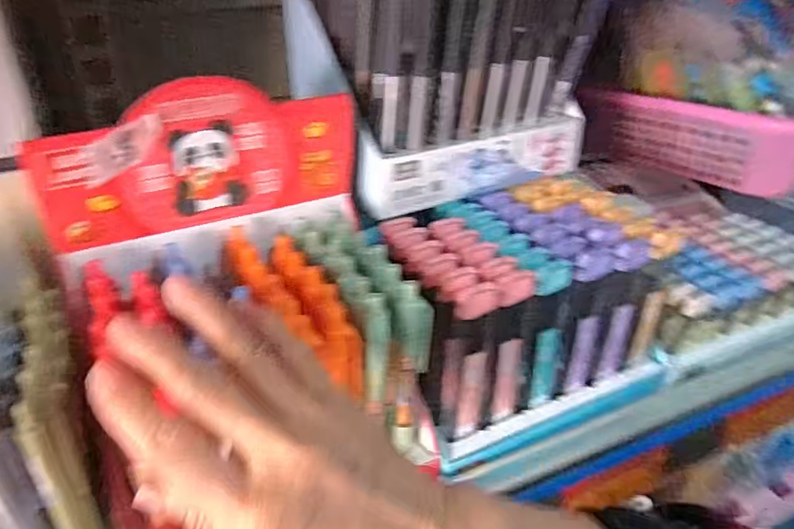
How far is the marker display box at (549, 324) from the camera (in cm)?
34.1
